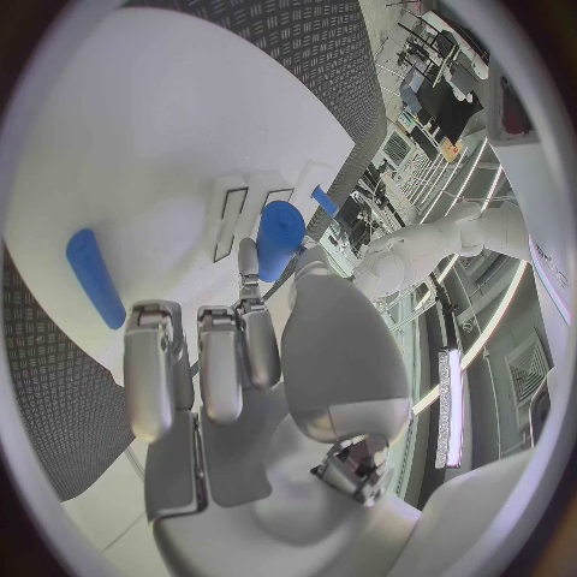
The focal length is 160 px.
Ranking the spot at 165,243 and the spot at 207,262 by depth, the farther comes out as the spot at 207,262.
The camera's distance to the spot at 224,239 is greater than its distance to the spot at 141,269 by 4 cm.
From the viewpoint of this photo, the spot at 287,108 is 9 cm away.
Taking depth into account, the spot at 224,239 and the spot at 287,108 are 9 cm apart.
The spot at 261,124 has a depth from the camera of 8 cm.
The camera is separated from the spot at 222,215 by 10 cm.
